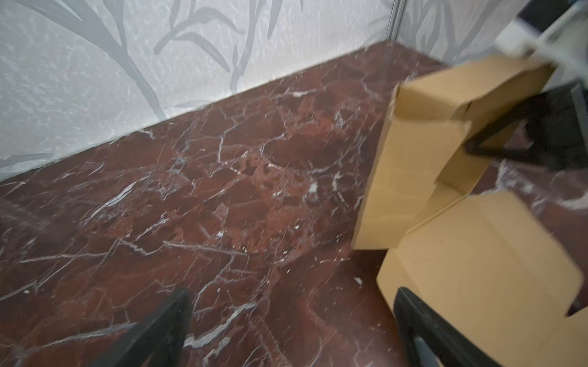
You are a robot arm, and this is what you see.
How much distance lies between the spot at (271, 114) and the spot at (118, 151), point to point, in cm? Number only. 35.5
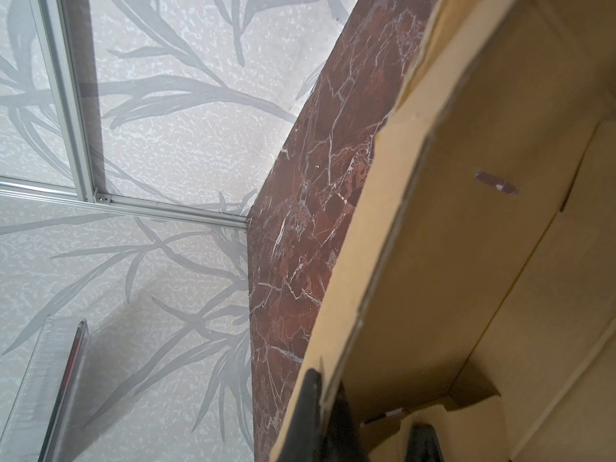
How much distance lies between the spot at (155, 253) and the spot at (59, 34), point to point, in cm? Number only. 45.9
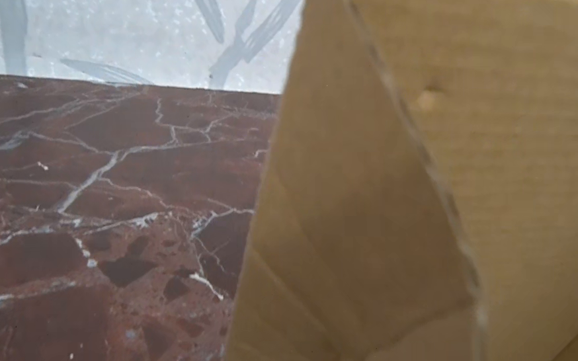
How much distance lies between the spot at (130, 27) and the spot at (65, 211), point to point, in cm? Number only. 25.6
